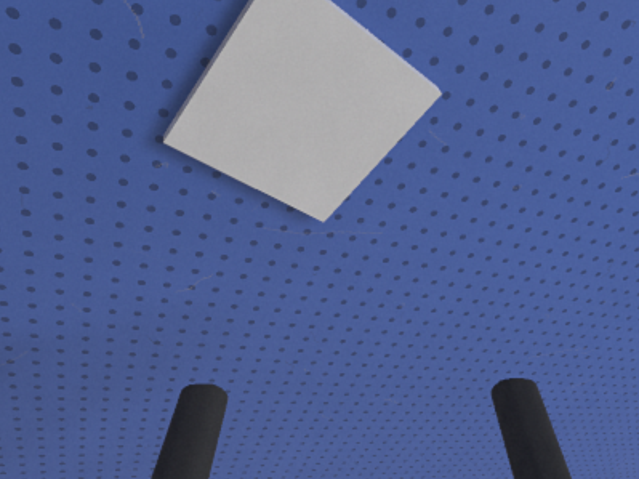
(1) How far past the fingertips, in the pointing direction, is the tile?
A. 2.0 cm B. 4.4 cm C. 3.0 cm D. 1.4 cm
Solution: B
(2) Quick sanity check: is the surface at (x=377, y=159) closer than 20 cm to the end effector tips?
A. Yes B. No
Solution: A
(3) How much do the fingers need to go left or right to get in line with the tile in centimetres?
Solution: 1.5 cm left.
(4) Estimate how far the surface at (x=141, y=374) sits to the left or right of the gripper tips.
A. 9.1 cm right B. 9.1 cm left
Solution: B
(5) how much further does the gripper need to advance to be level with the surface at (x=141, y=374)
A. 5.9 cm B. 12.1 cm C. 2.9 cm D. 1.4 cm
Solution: A
